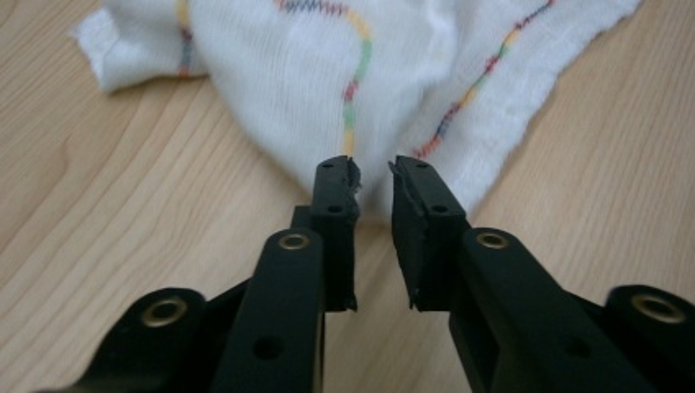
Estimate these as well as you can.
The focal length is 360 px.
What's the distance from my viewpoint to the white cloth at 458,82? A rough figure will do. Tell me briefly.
About 0.16 meters from the camera.
